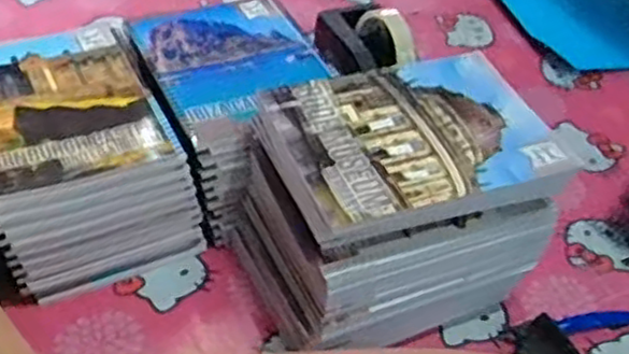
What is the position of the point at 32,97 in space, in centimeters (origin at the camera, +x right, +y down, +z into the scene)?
(-23.0, -6.5, 61.5)

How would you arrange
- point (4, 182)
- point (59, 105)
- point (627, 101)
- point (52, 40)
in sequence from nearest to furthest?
point (4, 182) → point (59, 105) → point (52, 40) → point (627, 101)

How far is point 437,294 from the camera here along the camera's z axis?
572 mm

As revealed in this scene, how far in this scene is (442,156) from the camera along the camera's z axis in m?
0.54

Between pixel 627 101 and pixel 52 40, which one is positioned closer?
pixel 52 40

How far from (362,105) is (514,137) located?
114mm

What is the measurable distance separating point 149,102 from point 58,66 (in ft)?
0.31

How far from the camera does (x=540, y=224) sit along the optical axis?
22.91 inches

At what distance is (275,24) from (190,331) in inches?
11.99

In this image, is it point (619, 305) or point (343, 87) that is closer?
point (343, 87)

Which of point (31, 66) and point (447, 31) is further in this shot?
point (447, 31)

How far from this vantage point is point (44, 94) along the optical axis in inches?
24.38

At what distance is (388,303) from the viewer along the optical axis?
0.55 meters

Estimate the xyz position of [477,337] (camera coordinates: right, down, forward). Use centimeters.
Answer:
(13.6, 13.3, 62.4)

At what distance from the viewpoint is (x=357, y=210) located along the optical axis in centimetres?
48.8

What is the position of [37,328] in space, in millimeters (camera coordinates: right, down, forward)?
(-218, 119, 585)

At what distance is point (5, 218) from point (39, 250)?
1.61 inches

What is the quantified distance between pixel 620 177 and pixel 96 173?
0.53m

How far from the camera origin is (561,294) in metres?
0.67

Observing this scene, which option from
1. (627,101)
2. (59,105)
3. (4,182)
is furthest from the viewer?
(627,101)

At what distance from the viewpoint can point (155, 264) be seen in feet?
2.13

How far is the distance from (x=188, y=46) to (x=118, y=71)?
0.07m

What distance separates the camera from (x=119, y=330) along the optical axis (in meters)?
0.60
